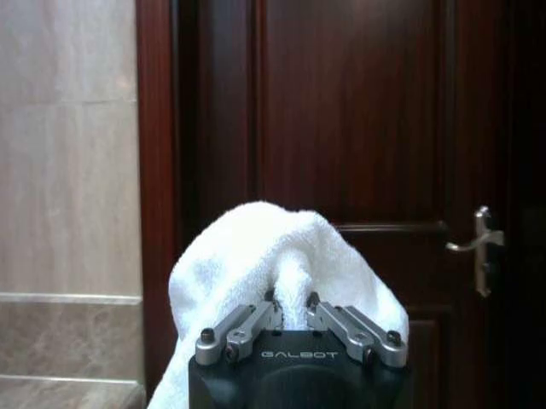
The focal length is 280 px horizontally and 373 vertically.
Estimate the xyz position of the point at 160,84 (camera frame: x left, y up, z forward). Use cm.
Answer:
(21.9, 17.0, 52.1)

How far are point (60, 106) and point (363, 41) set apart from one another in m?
0.64

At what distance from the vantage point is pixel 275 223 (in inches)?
8.83

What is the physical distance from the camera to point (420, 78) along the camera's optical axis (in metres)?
0.61

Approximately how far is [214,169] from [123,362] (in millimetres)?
344

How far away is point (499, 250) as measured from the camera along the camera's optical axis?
596mm

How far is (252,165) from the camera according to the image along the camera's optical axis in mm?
633

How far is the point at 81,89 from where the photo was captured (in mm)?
555

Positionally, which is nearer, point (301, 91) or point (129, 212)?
point (129, 212)

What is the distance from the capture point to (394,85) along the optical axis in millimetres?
613

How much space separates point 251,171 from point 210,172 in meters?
0.09

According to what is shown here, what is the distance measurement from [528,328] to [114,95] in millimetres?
893

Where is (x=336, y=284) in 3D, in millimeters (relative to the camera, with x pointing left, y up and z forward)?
(-48, -48, 228)

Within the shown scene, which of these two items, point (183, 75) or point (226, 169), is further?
point (226, 169)

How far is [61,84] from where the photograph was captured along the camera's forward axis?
55.7 cm

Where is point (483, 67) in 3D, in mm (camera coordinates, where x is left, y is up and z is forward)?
(-440, 222, 598)

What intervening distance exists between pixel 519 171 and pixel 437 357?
0.34 m

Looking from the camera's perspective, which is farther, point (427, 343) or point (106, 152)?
point (427, 343)

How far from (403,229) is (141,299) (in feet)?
1.83

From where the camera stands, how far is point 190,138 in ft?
1.94

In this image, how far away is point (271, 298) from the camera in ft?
0.65
